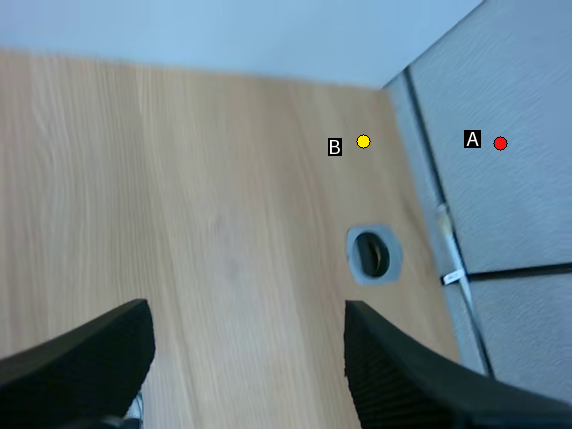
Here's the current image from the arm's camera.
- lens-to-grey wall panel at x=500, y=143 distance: 0.360 m.
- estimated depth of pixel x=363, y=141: 0.441 m.
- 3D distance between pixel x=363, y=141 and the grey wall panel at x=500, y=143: 0.152 m.
